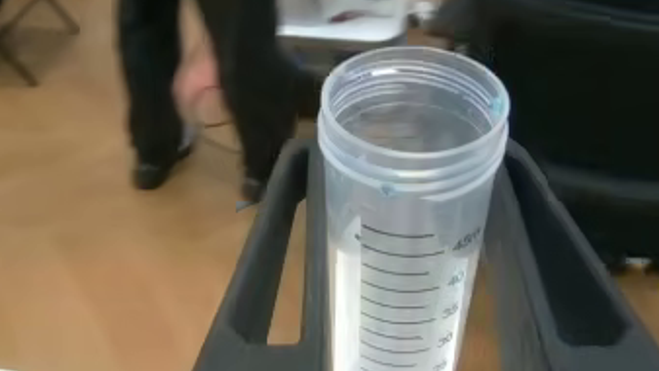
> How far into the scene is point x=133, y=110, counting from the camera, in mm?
about 1589 mm
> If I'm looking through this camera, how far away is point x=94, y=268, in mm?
about 1495 mm
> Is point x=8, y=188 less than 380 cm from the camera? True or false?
true
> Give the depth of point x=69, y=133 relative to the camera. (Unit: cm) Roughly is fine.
about 195 cm
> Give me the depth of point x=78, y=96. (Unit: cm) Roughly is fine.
about 212 cm
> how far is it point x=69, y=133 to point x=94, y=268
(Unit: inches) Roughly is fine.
about 24 in
